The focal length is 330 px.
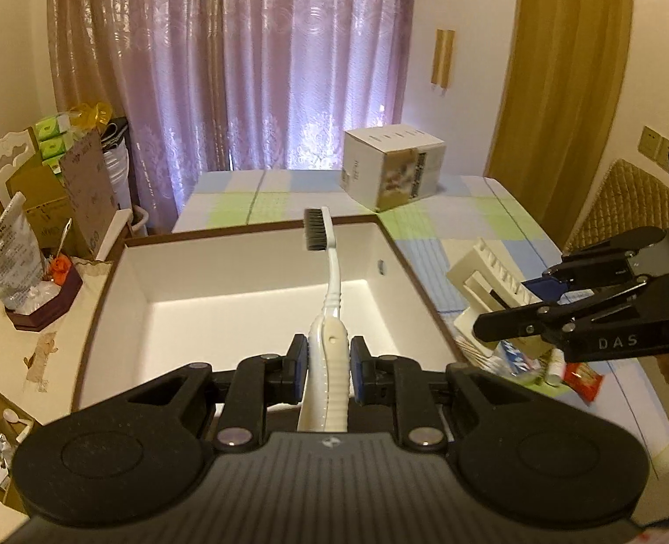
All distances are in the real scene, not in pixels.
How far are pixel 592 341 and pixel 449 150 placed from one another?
1.077 m

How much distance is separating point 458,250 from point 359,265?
0.223m

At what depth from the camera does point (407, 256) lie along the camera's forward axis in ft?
1.836

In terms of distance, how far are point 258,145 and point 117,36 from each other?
98.7cm

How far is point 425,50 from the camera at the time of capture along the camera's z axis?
1.084 m

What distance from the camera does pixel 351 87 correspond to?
1401 millimetres

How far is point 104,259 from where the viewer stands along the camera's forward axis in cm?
99.3

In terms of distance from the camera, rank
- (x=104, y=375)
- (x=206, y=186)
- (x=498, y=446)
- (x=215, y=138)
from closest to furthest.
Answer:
(x=498, y=446), (x=104, y=375), (x=206, y=186), (x=215, y=138)

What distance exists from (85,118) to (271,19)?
945mm

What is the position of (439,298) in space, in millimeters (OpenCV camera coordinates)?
(162, 42, 485)

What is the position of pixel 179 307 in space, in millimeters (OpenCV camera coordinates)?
(-224, 52, 435)

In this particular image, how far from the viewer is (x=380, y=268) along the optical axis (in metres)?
0.445

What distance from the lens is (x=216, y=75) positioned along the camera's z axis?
48.23 inches

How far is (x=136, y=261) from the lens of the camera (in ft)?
1.250

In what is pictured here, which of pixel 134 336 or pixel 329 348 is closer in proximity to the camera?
pixel 329 348

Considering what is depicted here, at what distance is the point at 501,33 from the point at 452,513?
976 mm

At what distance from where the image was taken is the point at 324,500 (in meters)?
0.045

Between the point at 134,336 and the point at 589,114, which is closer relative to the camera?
the point at 134,336

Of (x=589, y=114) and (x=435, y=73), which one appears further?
(x=435, y=73)

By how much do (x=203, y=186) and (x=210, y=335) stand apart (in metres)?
0.438

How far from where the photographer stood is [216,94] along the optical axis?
129.0 centimetres

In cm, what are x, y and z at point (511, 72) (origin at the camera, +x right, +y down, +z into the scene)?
(46.2, -51.0, 63.7)

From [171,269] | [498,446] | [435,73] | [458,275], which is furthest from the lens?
[435,73]
